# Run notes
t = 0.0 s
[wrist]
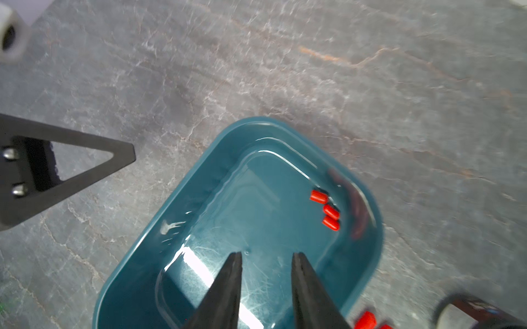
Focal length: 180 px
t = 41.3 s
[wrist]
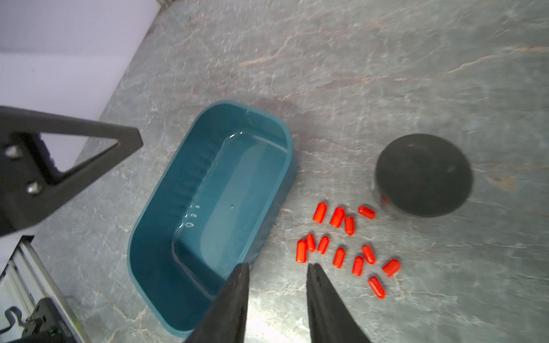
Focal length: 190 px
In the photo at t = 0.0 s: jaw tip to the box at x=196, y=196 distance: 4.9 inches
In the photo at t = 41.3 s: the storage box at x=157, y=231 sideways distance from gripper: 6.8 inches to the left
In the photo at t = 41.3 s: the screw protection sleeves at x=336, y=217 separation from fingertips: 5.7 inches
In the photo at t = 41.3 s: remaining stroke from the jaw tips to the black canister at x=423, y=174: 3.2 inches
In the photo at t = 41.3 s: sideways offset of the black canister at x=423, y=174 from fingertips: 4.8 inches to the right
